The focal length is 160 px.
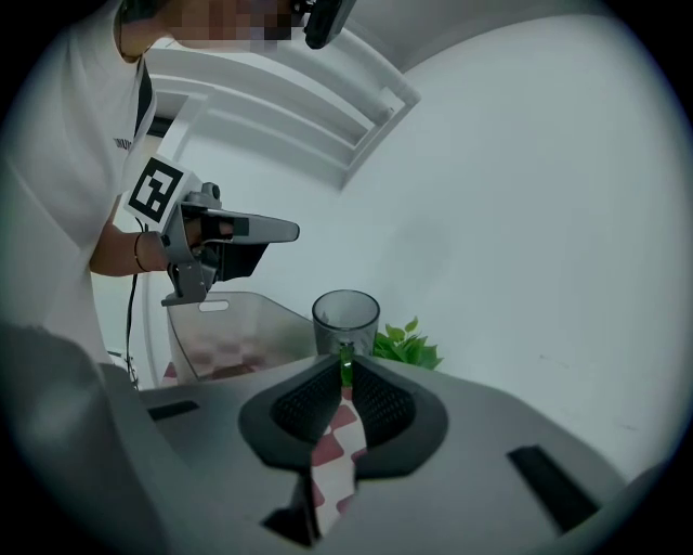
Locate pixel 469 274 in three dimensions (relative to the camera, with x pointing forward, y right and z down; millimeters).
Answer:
(321, 271, 2)

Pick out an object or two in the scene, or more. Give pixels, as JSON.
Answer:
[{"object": "wall", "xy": [519, 217]}, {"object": "translucent grey plastic basket", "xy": [261, 325]}, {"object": "clear round glass cup", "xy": [347, 313]}]

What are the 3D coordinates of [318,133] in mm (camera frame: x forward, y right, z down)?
(759, -172, -798)

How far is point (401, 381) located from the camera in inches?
2.63

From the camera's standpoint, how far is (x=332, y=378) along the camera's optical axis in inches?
3.50

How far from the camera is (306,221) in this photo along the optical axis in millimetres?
849

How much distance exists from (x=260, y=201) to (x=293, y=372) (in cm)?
83.4

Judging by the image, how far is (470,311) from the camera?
0.298 metres

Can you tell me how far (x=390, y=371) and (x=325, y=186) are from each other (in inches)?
38.26

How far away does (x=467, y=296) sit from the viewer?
313 mm

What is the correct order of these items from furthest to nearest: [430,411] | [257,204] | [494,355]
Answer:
[257,204] > [494,355] > [430,411]

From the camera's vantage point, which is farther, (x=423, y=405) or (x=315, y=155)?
(x=315, y=155)

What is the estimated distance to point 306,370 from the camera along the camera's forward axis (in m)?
0.078

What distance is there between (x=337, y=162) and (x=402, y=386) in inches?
42.51

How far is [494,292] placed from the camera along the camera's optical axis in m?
0.268

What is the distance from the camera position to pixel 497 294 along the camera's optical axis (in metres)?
0.261

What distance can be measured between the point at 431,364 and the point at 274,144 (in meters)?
1.070

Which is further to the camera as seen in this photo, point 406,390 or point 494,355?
point 494,355
